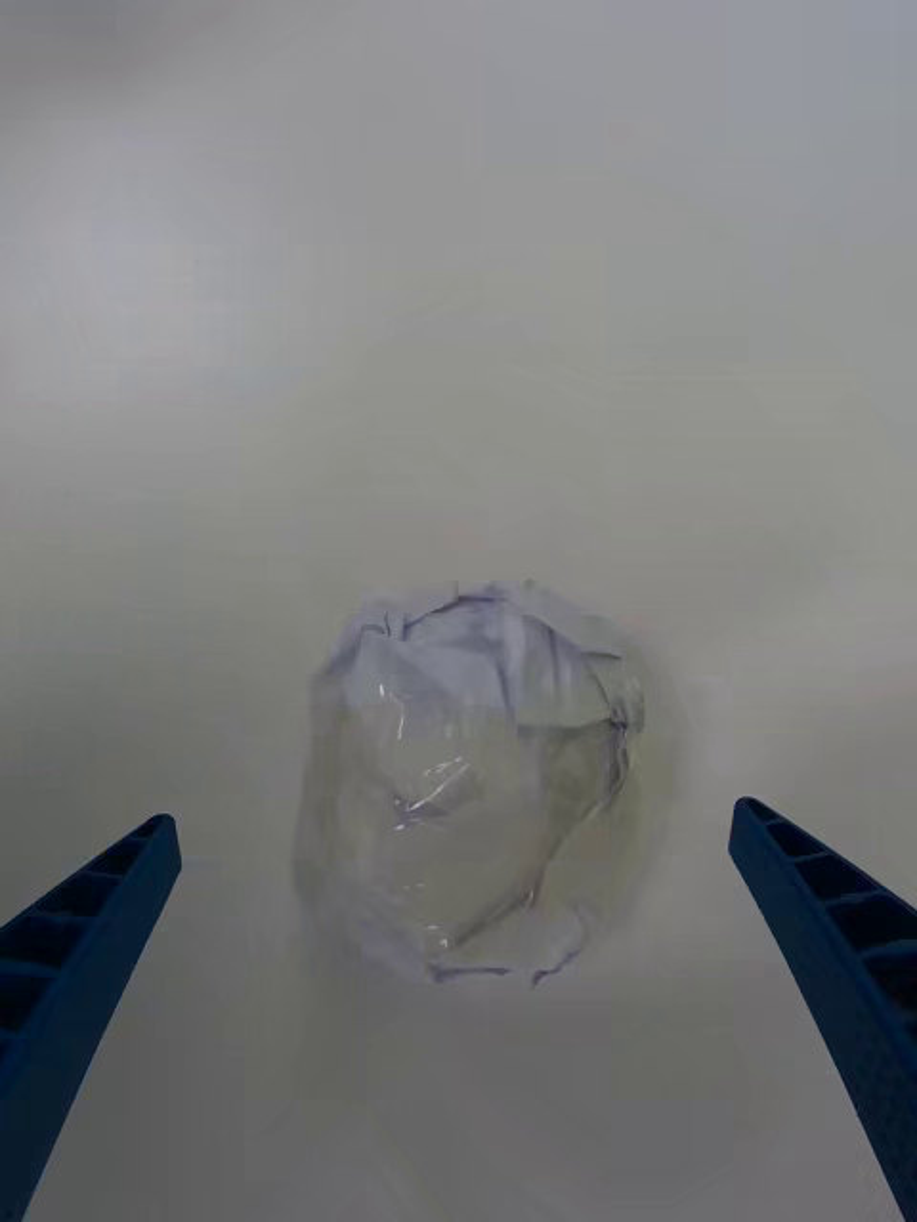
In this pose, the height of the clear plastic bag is 2.7in.
